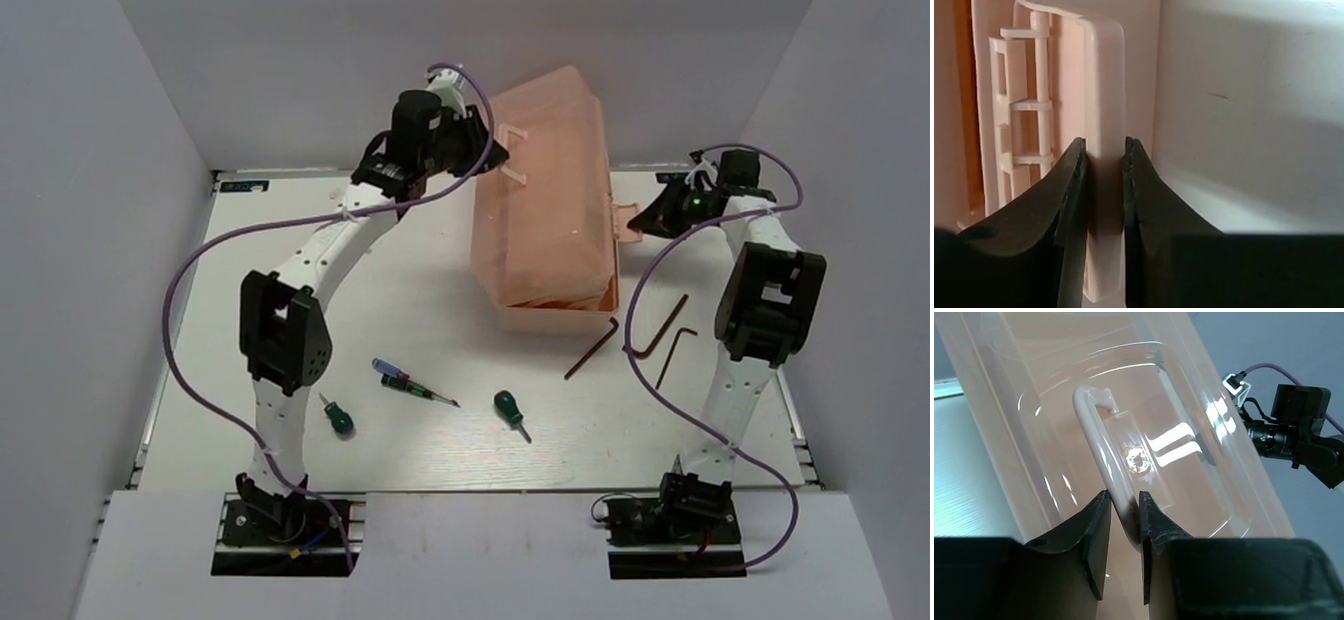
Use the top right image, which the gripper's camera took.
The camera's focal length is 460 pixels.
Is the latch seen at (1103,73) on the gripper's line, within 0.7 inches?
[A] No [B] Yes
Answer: A
